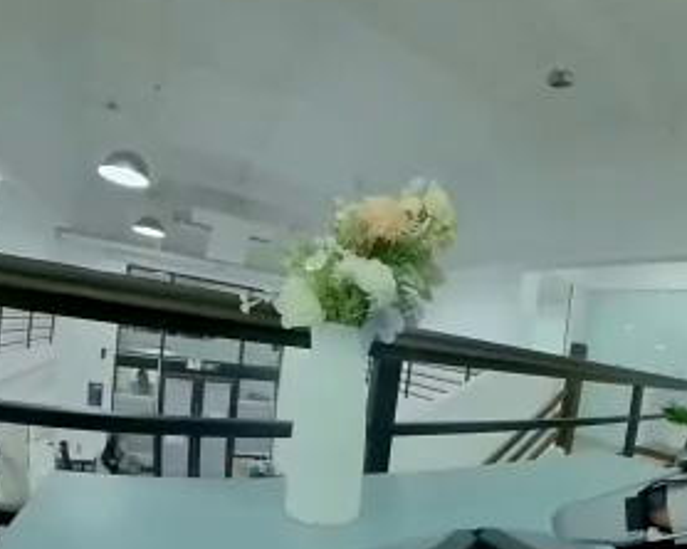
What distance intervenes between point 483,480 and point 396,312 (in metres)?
0.390

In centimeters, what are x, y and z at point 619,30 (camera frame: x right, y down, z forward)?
(183.9, -195.8, 213.4)

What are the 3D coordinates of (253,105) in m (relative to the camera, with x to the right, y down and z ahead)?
(-1.032, -1.841, 4.220)

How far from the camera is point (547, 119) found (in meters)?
3.362

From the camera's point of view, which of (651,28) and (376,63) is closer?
(651,28)

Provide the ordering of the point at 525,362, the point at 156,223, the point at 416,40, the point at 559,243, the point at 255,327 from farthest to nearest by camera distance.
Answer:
1. the point at 156,223
2. the point at 559,243
3. the point at 416,40
4. the point at 525,362
5. the point at 255,327

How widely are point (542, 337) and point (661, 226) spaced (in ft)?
6.886

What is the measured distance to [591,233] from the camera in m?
3.189

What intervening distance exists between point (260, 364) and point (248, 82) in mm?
4583

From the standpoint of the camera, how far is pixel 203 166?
523.6 centimetres

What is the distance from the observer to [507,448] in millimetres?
2695

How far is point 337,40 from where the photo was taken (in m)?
3.205

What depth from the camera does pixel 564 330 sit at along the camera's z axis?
419.3 cm

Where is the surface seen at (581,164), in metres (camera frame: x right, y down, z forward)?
(2.393, -1.279, 3.418)

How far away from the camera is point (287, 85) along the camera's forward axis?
3880mm

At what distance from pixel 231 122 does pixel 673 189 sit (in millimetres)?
4707

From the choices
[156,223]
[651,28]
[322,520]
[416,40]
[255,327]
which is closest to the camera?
[322,520]

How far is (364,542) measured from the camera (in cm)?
35.0

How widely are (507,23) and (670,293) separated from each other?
368.0 centimetres

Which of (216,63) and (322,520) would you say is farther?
(216,63)

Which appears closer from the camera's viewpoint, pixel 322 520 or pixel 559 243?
pixel 322 520

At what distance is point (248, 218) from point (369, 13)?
3.628 metres

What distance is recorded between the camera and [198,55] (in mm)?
3553
